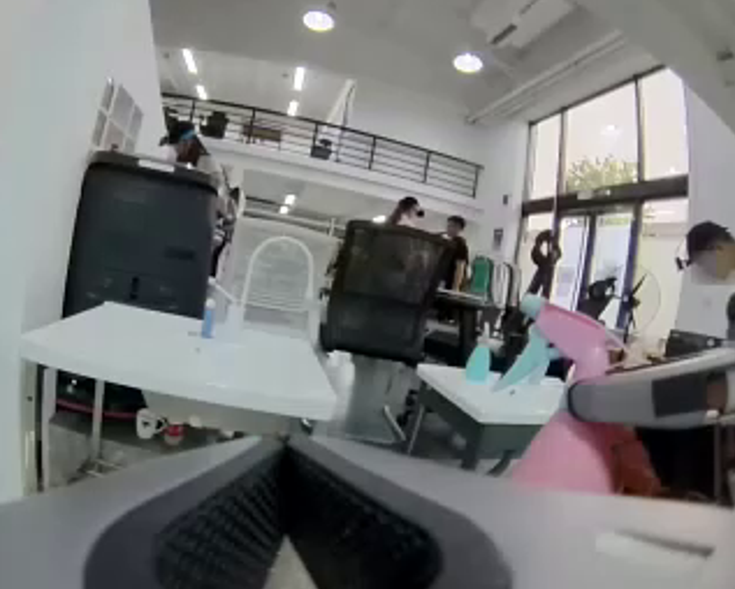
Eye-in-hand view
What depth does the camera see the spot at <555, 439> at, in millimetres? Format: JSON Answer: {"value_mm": 220}
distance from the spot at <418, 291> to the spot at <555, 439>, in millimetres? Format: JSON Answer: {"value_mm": 1411}
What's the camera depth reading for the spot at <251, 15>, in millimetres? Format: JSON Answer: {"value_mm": 4671}
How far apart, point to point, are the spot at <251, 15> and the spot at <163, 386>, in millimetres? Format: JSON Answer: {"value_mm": 6560}
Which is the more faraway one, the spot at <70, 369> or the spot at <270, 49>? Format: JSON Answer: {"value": "spot at <270, 49>"}
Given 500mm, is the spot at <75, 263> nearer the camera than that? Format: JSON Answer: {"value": false}
